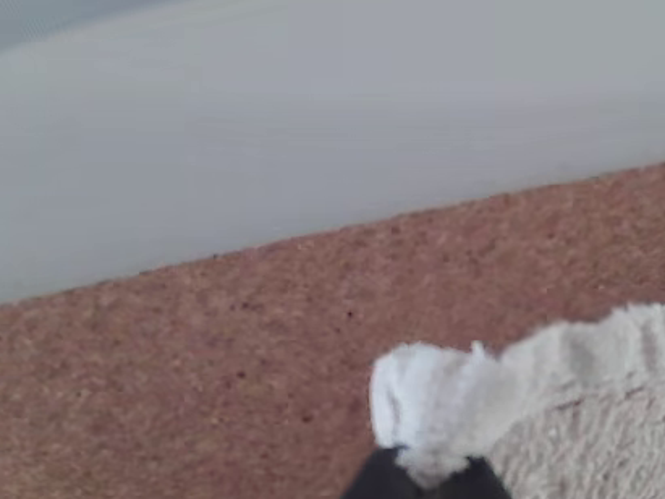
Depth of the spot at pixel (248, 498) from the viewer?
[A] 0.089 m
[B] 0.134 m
B
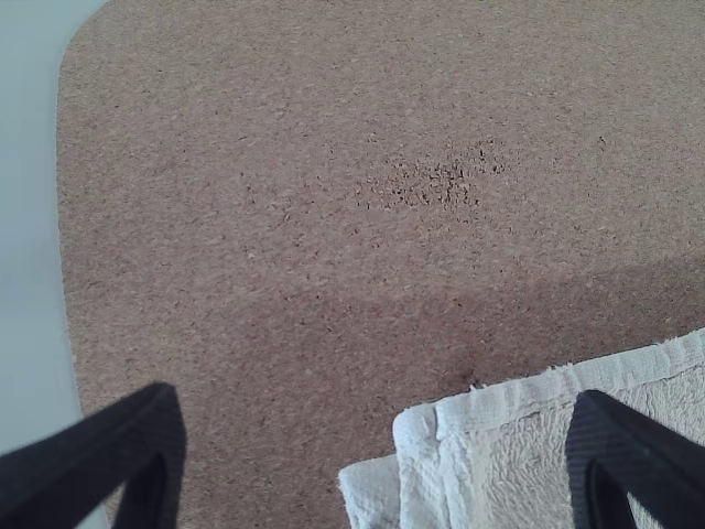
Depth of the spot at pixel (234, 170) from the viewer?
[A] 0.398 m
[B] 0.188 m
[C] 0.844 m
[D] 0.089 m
B
